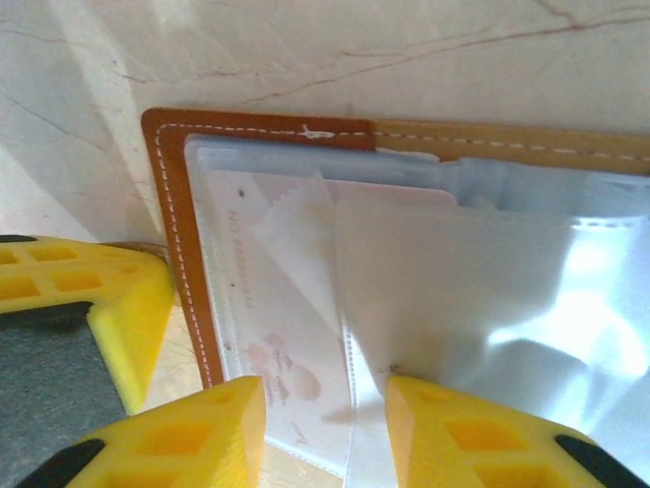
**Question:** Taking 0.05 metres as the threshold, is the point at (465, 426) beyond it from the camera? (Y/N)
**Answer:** Y.

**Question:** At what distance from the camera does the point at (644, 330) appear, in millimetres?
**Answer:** 69 millimetres.

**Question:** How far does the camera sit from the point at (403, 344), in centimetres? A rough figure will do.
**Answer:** 9 centimetres.

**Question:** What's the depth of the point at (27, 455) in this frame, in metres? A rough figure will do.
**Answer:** 0.08 metres.

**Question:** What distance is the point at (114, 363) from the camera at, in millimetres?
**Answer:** 91 millimetres.

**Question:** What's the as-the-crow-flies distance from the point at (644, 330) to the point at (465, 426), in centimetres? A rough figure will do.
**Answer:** 4 centimetres.

